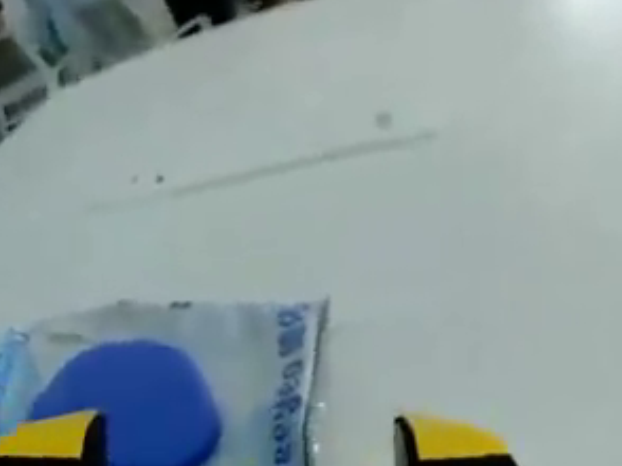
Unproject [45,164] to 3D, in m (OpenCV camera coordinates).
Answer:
(-0.358, -0.094, 0.528)

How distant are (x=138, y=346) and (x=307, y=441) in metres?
0.109

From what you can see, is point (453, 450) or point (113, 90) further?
point (113, 90)

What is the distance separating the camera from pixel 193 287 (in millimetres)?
260

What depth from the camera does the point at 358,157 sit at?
318 millimetres

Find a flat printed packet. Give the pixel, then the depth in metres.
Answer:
(163, 409), 0.182 metres

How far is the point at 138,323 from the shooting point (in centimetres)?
22.5

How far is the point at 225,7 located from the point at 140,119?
2128mm

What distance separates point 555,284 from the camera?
0.628ft

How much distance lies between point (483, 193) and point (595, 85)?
0.582 feet

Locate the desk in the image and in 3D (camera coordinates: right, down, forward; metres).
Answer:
(578,149), at (0.180, -0.053, 0.257)

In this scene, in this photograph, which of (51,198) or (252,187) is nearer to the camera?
(252,187)

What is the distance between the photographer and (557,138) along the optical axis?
27.0cm

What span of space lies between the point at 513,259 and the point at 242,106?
0.330 metres

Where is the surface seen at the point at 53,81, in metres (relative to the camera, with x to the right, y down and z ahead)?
(-1.310, -0.795, 1.956)

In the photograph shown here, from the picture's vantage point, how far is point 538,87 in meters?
0.326

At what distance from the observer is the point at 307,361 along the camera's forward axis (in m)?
0.177

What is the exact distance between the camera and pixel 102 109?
2.099 feet

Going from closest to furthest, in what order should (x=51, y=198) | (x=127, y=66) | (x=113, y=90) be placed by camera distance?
(x=51, y=198) < (x=113, y=90) < (x=127, y=66)
